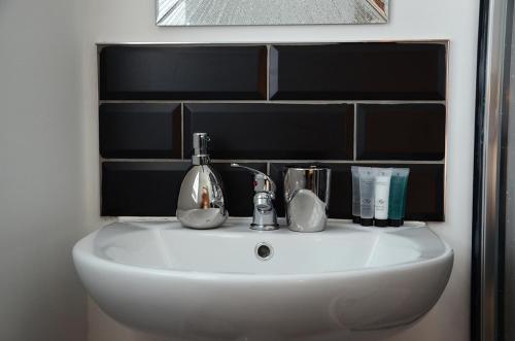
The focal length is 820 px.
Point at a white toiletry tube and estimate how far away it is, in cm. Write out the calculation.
Position in the image: (381, 196)
Edge pixels: (380, 226), (383, 168)
Apparent size = √((383 - 380)² + (226 - 168)²) = 58 px
Real size ≈ 10.0 cm
Distance = focal length × real size / apparent size = 820 × 10.0 / 58 = 141.4 cm
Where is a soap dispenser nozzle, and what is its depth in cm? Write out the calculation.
Position in the image: (200, 148)
Edge pixels: (200, 164), (201, 133)
Apparent size = √((201 - 200)² + (164 - 133)²) = 31 px
Real size ≈ 5.4 cm
Distance = focal length × real size / apparent size = 820 × 5.4 / 31 = 142.8 cm
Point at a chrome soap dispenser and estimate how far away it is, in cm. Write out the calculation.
Position in the image: (201, 191)
Edge pixels: (200, 133), (202, 228)
Apparent size = √((202 - 200)² + (228 - 133)²) = 95 px
Real size ≈ 16.4 cm
Distance = focal length × real size / apparent size = 820 × 16.4 / 95 = 141.6 cm
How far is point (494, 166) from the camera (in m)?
1.42
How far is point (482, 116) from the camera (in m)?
1.44
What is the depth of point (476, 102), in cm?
146.2
